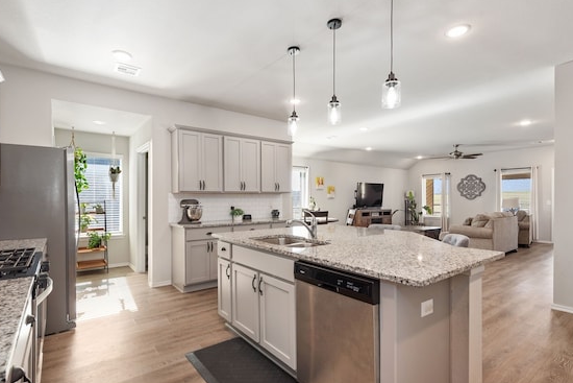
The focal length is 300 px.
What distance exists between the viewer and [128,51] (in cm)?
302

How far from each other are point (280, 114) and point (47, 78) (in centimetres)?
320

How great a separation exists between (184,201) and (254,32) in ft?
8.62

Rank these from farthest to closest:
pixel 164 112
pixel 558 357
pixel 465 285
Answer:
1. pixel 164 112
2. pixel 558 357
3. pixel 465 285

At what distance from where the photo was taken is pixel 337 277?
1.67 meters

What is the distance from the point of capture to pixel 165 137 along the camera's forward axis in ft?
14.3

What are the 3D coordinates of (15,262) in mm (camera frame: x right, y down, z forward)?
(-1543, 404, 1680)

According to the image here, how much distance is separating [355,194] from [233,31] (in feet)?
26.4

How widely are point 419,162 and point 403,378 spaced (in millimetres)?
11383

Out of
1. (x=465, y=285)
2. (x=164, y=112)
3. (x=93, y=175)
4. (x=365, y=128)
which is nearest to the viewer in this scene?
(x=465, y=285)

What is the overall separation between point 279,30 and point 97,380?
3.10 meters

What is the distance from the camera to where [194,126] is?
4.48 m

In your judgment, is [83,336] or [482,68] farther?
[482,68]

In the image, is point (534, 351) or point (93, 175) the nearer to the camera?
point (534, 351)

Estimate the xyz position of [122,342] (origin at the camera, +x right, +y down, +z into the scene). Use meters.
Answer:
(-1.47, 1.35, 2.63)

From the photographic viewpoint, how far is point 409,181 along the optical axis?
39.3ft

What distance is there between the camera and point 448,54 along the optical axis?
3.15m

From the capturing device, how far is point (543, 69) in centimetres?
354

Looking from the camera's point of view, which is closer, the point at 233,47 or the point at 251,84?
the point at 233,47

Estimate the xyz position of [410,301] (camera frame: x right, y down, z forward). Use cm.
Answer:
(63, 55, 150)

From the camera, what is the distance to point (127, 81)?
12.4 feet

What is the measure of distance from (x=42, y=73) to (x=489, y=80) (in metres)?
5.41

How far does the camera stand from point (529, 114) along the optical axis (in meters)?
5.35
